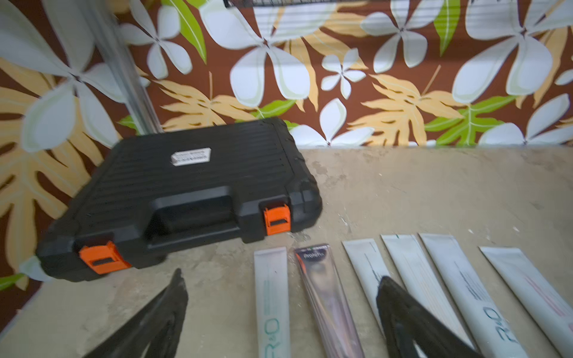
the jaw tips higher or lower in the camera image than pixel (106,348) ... higher
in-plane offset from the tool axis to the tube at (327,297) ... 0.05 meters right, 0.15 meters down
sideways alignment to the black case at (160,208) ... 0.17 meters left
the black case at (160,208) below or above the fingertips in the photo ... above
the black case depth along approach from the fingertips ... 0.17 meters
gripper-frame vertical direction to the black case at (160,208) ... down
